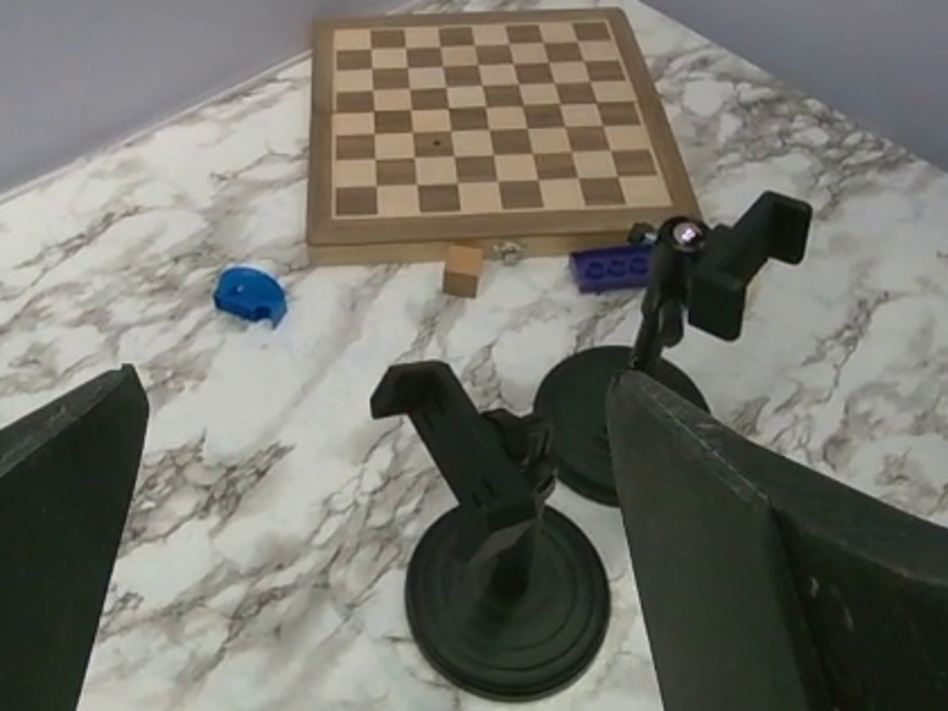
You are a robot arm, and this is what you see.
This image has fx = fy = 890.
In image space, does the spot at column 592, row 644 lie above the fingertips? No
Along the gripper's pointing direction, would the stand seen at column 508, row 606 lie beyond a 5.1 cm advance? Yes
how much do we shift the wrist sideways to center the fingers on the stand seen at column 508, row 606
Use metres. Right by 0.06 m
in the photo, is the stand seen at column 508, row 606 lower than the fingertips Yes
